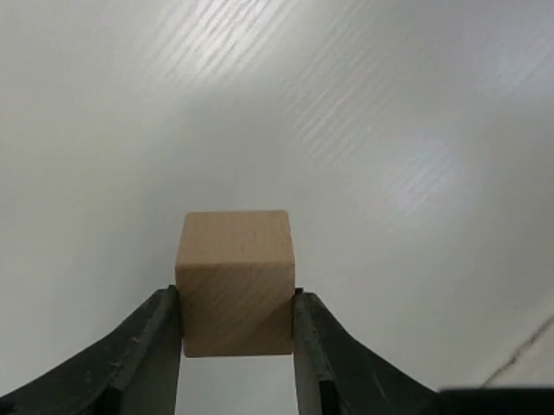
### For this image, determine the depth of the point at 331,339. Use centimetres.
approx. 10.2 centimetres

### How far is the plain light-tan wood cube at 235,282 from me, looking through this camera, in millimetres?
approx. 143 millimetres

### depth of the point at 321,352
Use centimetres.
approx. 9.6 centimetres

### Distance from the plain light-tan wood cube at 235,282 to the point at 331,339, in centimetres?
approx. 4.6 centimetres

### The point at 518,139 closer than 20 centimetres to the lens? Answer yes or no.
no

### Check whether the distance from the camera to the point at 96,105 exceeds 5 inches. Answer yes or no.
yes

